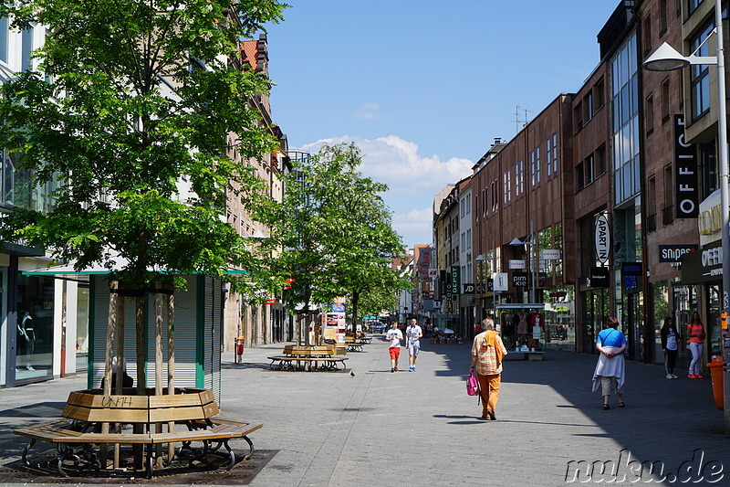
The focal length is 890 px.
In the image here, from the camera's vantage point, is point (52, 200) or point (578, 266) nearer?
point (52, 200)

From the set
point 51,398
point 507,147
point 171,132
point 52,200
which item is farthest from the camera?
point 507,147

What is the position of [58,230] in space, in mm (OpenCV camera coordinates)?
(-3397, -142, 9883)

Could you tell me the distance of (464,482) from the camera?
351 inches

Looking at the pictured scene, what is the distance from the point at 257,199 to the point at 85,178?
3.33m

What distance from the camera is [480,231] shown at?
233 feet

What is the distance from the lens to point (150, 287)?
35.1ft

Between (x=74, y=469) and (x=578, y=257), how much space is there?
37.4 metres

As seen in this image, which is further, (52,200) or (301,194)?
(301,194)

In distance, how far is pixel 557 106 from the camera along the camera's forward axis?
46781 mm

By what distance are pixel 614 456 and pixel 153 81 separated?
289 inches

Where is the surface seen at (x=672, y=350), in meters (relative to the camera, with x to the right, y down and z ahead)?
(8.77, 3.04, 25.36)

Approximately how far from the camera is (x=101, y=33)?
35.0ft

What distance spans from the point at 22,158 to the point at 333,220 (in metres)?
25.7

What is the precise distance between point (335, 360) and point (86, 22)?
20990 mm

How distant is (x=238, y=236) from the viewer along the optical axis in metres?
11.3

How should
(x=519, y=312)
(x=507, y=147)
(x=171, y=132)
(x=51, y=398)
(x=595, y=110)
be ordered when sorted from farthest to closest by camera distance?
(x=507, y=147)
(x=519, y=312)
(x=595, y=110)
(x=51, y=398)
(x=171, y=132)

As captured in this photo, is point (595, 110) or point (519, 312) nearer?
point (595, 110)

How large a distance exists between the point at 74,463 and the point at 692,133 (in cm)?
1922

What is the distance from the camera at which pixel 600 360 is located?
17.2 meters

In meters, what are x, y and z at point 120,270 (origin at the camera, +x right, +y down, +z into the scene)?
(-3.07, 0.34, 11.22)

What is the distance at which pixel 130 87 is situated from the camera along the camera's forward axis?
11789 mm

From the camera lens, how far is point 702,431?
1283 centimetres
